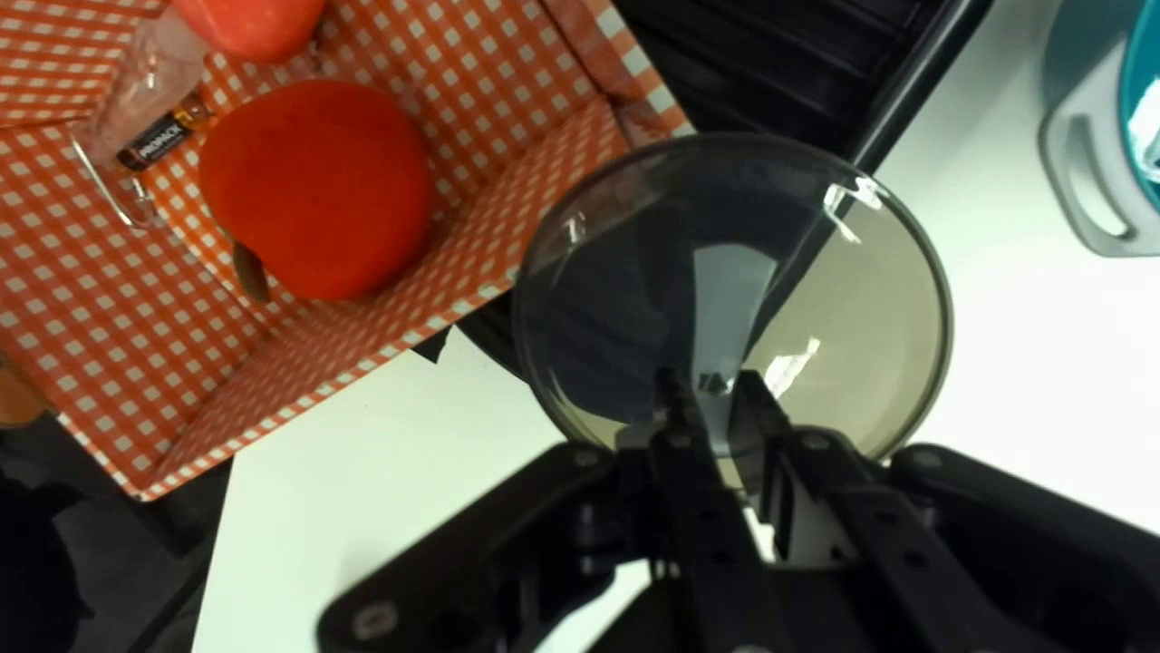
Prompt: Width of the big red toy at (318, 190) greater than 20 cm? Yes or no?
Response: no

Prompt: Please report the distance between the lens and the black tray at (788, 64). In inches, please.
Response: 10.3

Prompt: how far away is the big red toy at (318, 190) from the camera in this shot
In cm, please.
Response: 22.3

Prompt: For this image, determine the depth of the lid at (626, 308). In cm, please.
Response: 17.0

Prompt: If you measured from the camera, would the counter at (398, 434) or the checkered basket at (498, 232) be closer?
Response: checkered basket

